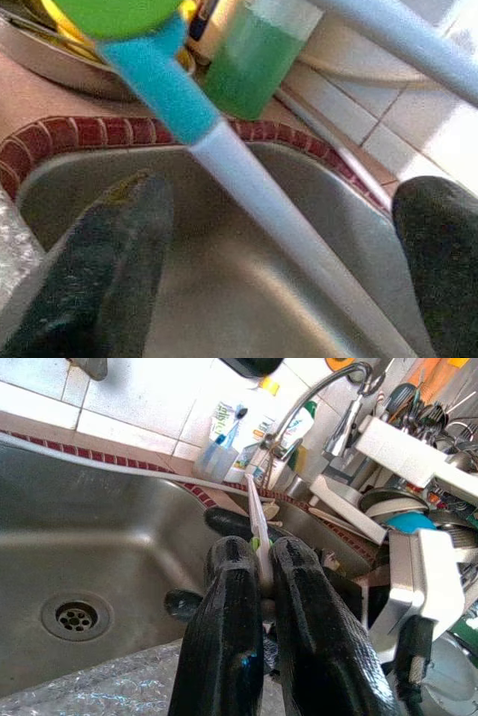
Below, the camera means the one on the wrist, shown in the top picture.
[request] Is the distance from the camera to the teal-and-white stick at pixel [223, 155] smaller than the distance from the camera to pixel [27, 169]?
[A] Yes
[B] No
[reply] A
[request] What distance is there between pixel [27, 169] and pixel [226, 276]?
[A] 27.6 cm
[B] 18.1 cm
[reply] A
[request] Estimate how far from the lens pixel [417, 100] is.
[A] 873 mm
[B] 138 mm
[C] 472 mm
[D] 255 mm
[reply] C
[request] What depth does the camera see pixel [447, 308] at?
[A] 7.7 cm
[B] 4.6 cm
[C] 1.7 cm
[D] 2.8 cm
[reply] A
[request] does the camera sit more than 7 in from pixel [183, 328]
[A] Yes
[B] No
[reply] A
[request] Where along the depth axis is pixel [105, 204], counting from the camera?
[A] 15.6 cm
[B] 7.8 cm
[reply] B
